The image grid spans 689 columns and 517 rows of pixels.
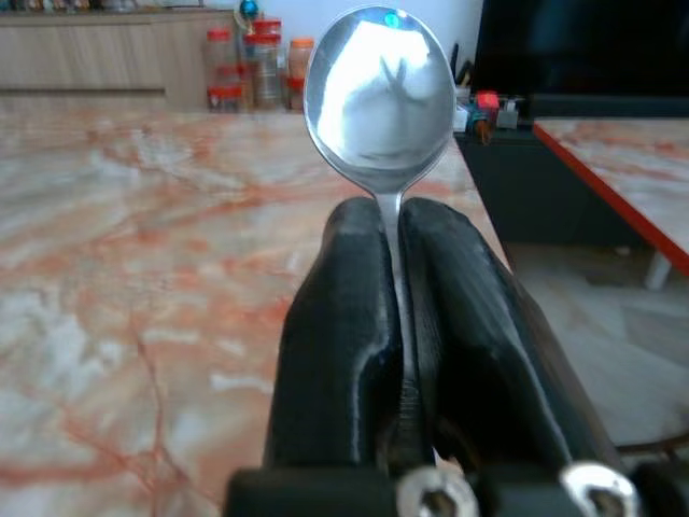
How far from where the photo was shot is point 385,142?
11.4 centimetres

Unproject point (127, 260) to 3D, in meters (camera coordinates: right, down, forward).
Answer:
(-0.174, 0.006, 0.345)

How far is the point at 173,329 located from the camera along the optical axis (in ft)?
0.89

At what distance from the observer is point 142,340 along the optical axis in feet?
0.86

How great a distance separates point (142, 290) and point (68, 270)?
7.1cm

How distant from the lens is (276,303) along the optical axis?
0.971ft

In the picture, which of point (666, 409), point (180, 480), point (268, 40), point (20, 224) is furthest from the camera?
point (268, 40)

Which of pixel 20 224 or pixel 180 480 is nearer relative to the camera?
pixel 180 480

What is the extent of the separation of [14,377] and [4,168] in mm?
430

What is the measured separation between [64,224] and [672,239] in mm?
543

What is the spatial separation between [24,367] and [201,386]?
4.11 inches

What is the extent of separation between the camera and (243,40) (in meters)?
1.29

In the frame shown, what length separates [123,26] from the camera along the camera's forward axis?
3.268ft

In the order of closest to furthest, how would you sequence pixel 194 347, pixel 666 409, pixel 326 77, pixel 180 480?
pixel 326 77
pixel 180 480
pixel 194 347
pixel 666 409

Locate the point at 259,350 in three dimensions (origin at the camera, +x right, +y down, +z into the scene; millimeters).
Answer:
(-51, 57, 256)

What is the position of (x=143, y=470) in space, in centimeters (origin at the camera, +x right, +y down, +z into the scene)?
(-8.9, 9.5, 19.0)

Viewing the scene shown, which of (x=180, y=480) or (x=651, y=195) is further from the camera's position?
(x=651, y=195)

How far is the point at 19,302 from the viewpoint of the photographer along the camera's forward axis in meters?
0.30

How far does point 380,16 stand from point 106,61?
1.17 metres

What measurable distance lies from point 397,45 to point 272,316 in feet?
0.68

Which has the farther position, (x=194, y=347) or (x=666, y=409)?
(x=666, y=409)

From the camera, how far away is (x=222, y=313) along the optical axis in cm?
28.6

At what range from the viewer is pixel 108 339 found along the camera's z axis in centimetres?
26.3
